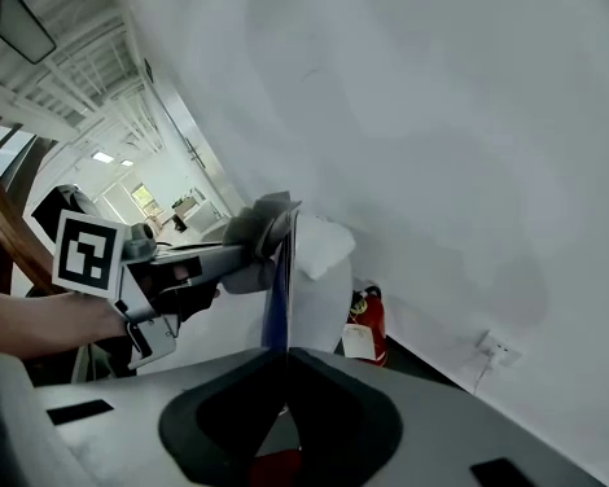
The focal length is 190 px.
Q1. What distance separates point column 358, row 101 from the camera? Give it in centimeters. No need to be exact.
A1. ~25 cm

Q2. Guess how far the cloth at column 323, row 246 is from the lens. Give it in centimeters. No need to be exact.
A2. ~29 cm

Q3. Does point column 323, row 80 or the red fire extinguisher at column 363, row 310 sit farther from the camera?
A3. the red fire extinguisher at column 363, row 310

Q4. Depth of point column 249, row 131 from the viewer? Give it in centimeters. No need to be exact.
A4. ~55 cm

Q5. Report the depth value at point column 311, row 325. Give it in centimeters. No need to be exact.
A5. ~23 cm

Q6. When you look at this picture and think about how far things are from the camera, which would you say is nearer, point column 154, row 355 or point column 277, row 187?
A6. point column 154, row 355

